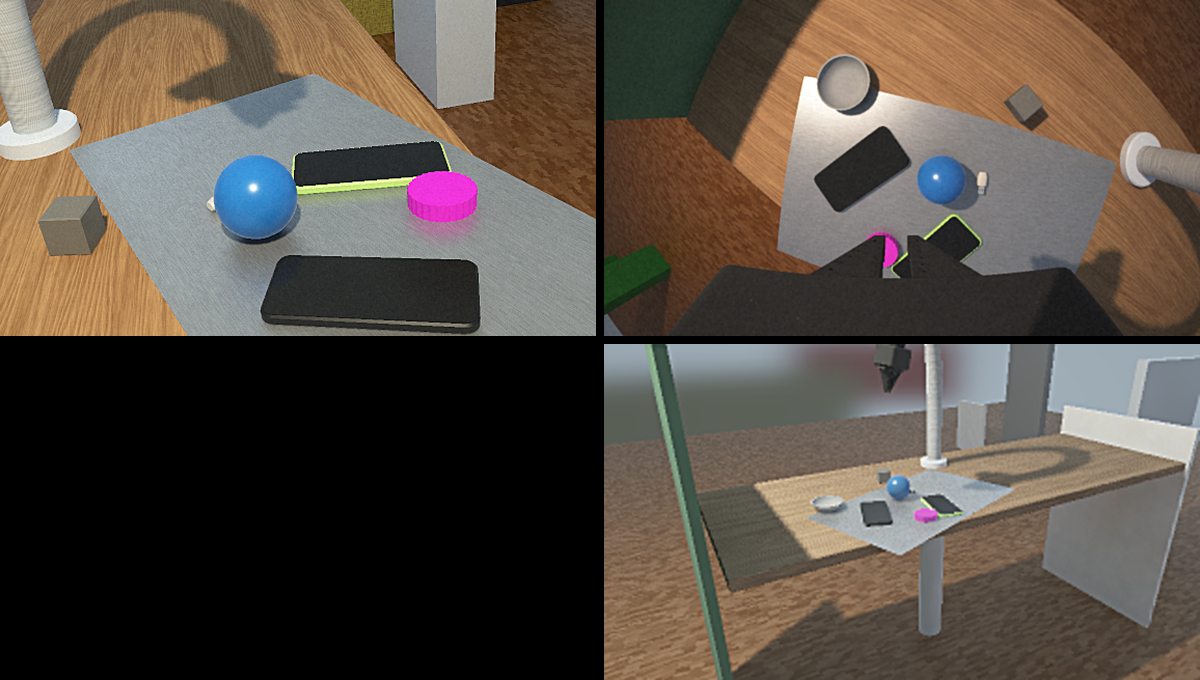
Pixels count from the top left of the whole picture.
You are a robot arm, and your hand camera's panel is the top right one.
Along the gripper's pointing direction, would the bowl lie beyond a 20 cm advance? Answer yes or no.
yes

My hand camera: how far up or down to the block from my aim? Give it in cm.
5.5 up

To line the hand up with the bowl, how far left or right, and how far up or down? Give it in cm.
8.2 to the left, 7.9 up

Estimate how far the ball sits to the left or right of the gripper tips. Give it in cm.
5.4 to the right

